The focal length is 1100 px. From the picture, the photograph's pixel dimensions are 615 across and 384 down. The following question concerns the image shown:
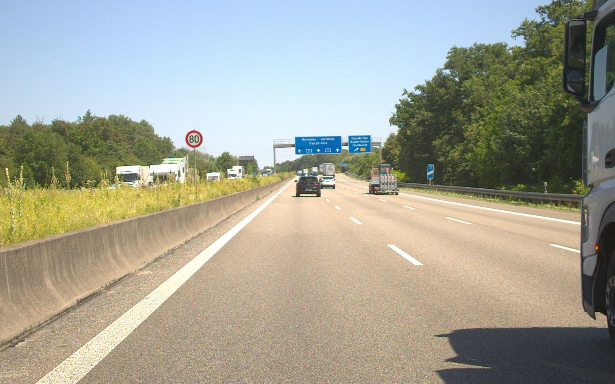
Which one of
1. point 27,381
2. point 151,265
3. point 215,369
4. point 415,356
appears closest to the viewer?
point 27,381

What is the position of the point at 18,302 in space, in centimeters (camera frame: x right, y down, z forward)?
(-279, 110, 1065)

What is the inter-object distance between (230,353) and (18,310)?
84.9 inches

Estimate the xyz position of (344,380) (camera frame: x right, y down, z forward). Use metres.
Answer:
(0.30, 1.48, 8.47)

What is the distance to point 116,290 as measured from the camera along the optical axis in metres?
15.0

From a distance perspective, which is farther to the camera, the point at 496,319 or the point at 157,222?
the point at 157,222

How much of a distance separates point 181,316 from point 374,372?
160 inches

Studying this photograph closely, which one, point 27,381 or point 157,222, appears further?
point 157,222

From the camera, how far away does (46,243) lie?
43.6ft

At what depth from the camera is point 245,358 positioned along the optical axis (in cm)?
955

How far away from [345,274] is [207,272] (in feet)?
7.65

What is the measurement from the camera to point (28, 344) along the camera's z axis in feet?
33.5

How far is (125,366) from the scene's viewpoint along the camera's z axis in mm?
9007

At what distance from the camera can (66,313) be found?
1197cm

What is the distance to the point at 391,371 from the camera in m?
8.81

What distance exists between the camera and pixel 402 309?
13.2 m

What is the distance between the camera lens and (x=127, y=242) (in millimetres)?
17199

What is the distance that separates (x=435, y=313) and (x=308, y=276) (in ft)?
17.2

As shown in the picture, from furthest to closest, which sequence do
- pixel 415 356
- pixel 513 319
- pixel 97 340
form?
1. pixel 513 319
2. pixel 97 340
3. pixel 415 356

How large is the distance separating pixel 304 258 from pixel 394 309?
29.2ft

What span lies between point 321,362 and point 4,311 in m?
3.03

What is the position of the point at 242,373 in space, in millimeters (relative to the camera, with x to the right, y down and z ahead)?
(-511, 1494, 8887)

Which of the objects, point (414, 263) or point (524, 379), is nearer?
point (524, 379)
